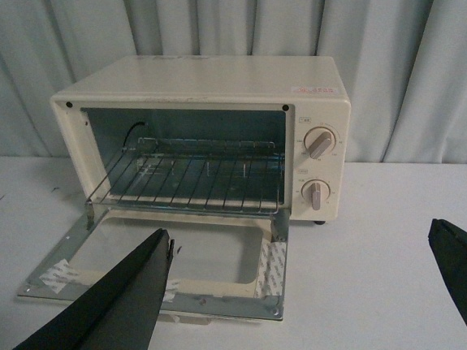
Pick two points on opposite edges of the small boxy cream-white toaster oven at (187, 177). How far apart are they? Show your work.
Real span ≈ 35.3 cm
Opposite edges: (74, 163), (338, 197)
Span in the image = √((338 − 74)² + (197 − 163)²) = 266 px
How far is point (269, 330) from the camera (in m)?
0.343
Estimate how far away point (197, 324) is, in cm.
34.9
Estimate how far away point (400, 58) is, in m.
0.519
